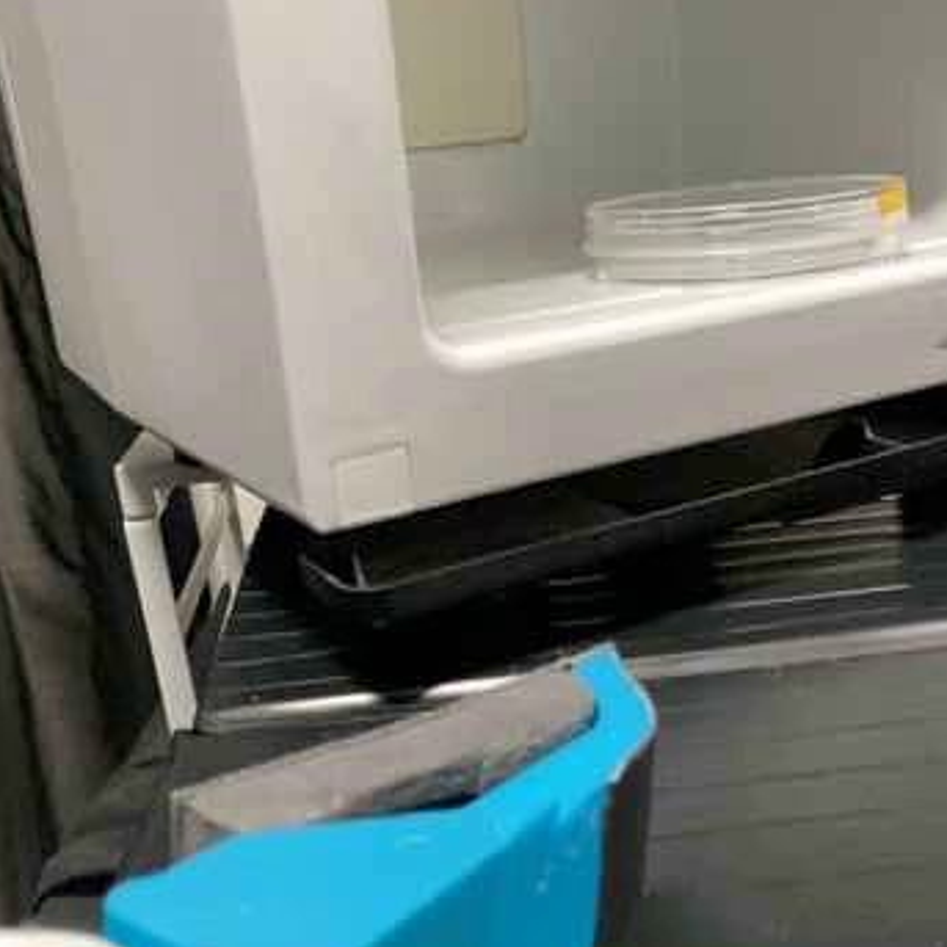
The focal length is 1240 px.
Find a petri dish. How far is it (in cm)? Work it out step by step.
Position in the image: (796, 225)
Endpoints: (586, 249), (907, 210)
Size in pixels = √((907 - 586)² + (249 - 210)²) = 323 px
Actual size ≈ 8.8 cm
Distance = focal length · actual size / size in pixels = 1240 · 8.8 / 323 = 33.8 cm
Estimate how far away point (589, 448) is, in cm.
30.6
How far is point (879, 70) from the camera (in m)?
0.484
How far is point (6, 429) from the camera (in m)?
0.663
